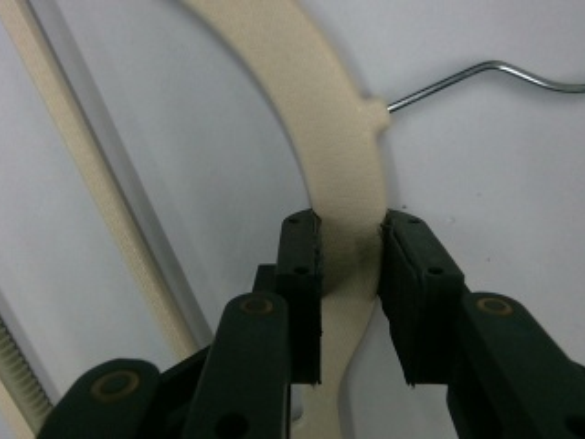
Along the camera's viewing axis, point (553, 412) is 1.7 inches out.
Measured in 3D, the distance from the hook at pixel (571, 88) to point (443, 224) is 1.9 inches.
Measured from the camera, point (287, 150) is 3.7 inches away.
